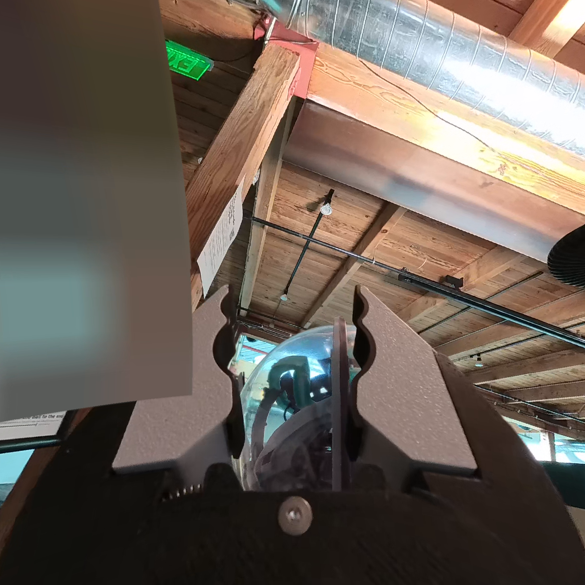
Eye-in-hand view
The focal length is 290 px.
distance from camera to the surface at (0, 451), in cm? 53.7 cm
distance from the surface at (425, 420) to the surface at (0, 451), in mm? 796 mm
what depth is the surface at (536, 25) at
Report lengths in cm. 155.5 cm
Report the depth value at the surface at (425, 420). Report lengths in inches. 2.7 in
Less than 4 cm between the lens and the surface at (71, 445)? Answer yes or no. no
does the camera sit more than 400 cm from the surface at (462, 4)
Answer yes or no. no
